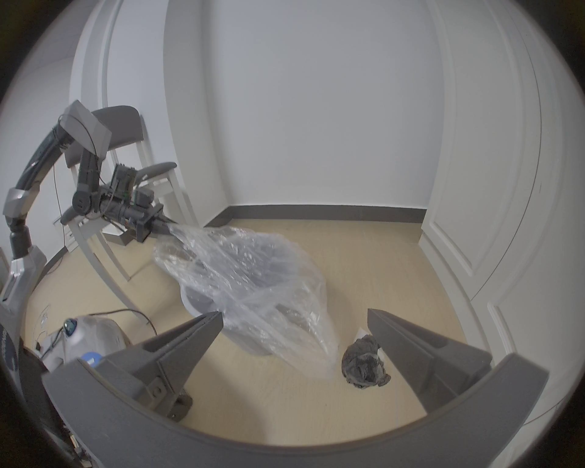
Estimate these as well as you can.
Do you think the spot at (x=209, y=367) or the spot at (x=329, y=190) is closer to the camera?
The spot at (x=209, y=367)

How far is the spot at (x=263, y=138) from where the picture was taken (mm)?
Approximately 713mm

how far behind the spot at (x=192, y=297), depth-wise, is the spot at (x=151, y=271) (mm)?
Approximately 401mm

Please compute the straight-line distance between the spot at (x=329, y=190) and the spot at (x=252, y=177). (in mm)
Approximately 428mm

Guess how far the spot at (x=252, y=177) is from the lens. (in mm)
Approximately 838mm

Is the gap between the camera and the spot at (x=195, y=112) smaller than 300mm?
No

